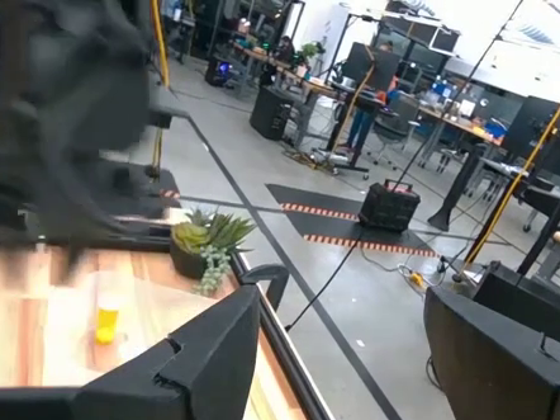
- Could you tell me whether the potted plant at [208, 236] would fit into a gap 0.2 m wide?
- yes
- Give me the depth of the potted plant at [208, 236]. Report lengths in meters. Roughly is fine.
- The camera sees the potted plant at [208, 236] at a depth of 0.70 m.
